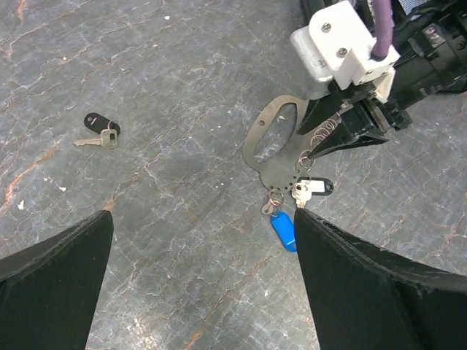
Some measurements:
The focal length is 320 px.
The camera is separated from the blue key by thirty-six centimetres.
The off-center distance of the blue key from the gripper centerline is nine centimetres to the right.
